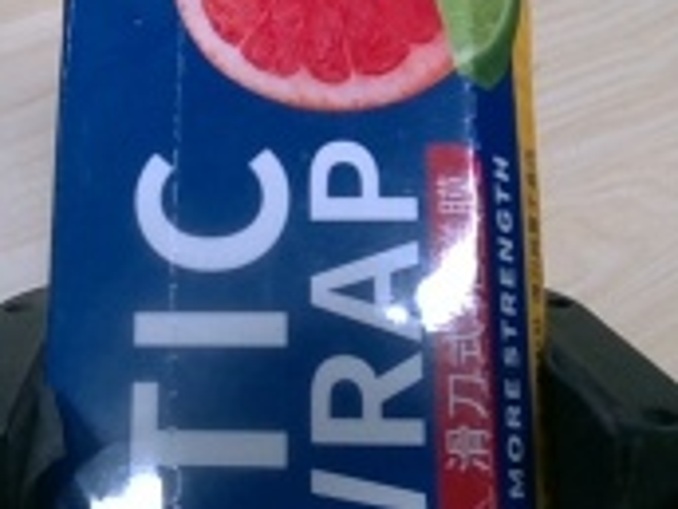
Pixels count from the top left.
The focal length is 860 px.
From the viewpoint of this photo, the spot at pixel x=676, y=96 is 38.2 centimeters away.
The spot at pixel x=266, y=171 and the spot at pixel x=258, y=309 sit about 1.4 centimeters from each other.
From the lens, the spot at pixel x=439, y=147 is about 8.7 centimeters away.
The distance between the camera and the spot at pixel x=132, y=270 comes out to 8.1 centimeters.
The spot at pixel x=258, y=309 has a depth from the camera of 8.2 centimeters.
